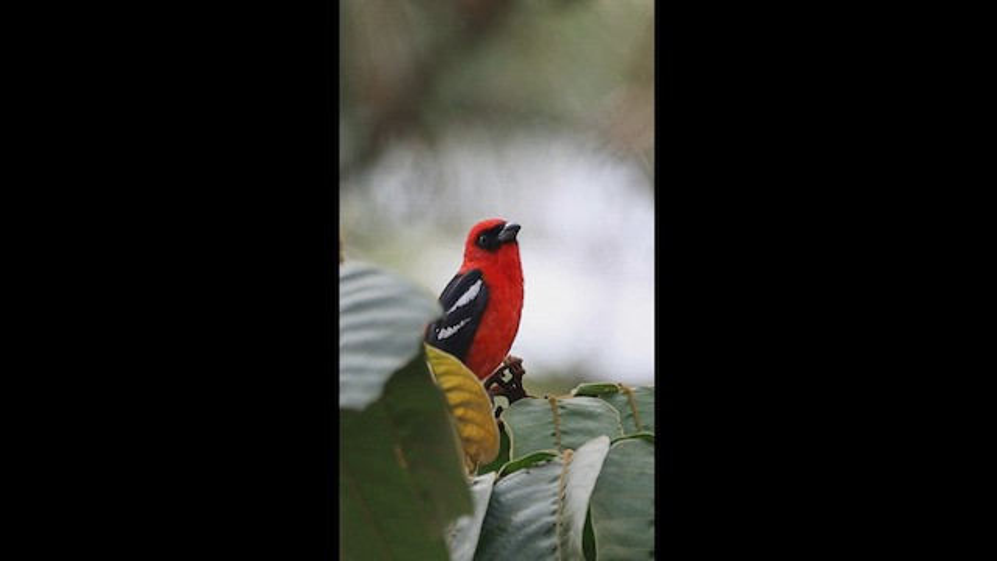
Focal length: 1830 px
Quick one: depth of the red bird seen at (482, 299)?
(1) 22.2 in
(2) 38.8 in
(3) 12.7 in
2
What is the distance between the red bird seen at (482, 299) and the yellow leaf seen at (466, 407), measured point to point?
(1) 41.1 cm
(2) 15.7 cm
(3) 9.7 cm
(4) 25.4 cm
3
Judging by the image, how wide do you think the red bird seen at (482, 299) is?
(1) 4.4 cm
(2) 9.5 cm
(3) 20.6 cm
1
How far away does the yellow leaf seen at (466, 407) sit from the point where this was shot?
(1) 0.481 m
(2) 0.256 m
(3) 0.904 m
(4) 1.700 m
3
